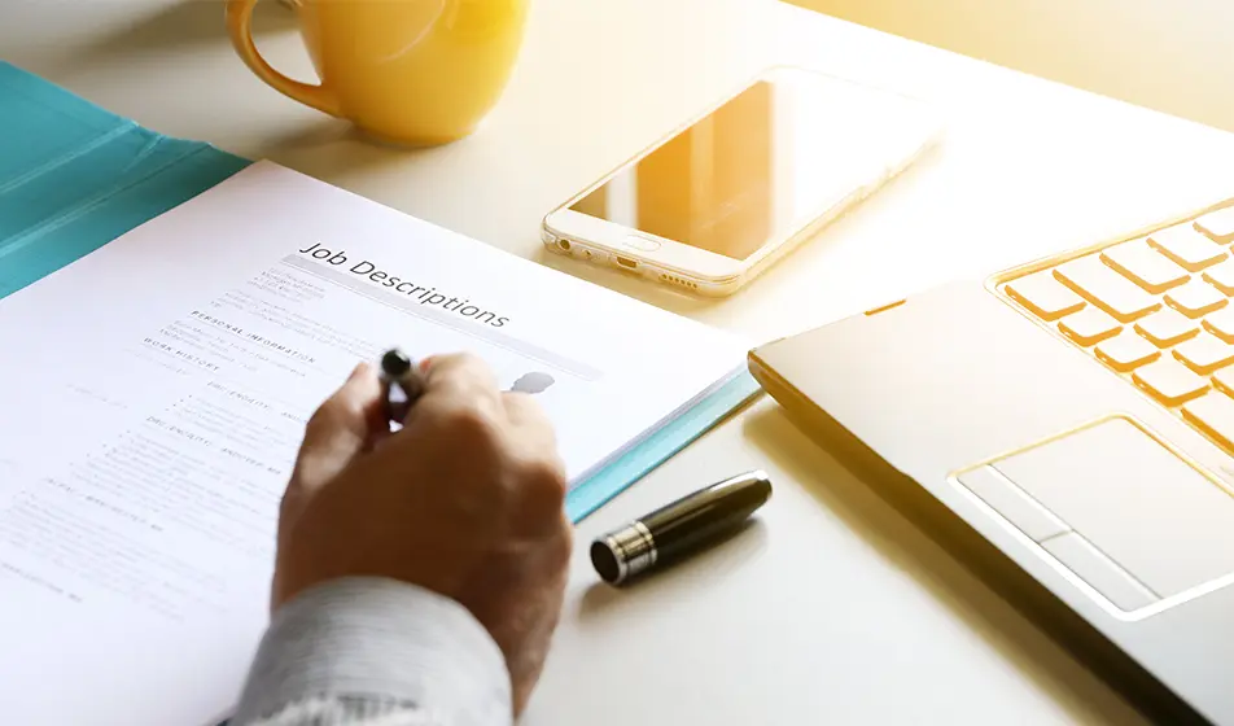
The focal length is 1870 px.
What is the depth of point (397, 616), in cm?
44.5
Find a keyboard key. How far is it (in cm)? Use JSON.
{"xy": [1106, 288], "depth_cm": 59.1}
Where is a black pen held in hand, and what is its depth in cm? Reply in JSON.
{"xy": [399, 384], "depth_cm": 49.8}
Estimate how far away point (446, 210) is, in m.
0.695
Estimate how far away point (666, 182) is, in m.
0.685
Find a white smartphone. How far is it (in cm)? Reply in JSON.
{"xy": [745, 180], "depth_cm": 68.2}
